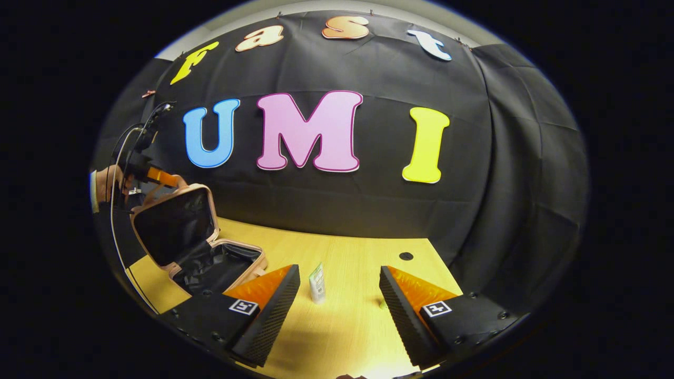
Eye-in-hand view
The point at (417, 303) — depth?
Around 2.9 inches.
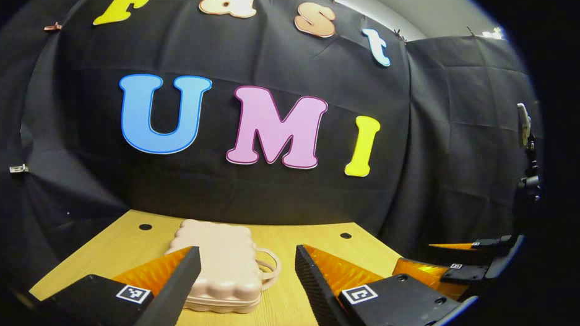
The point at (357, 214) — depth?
Around 33.9 inches.
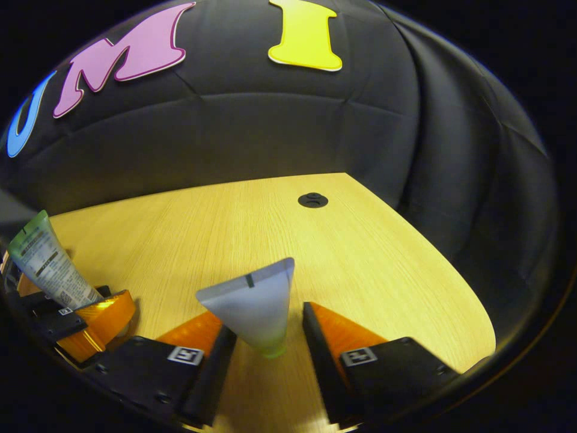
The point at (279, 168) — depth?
Around 16.6 inches.
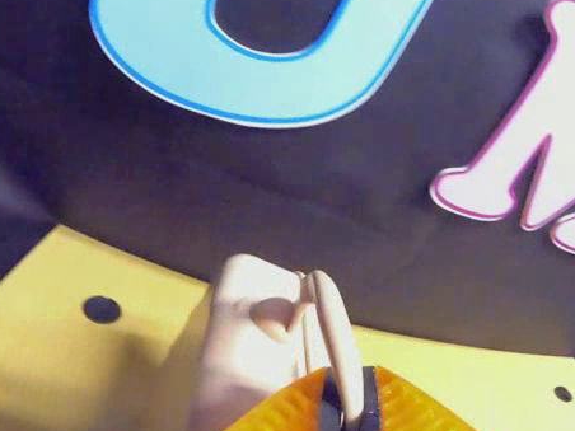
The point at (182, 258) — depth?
Around 22.8 inches.
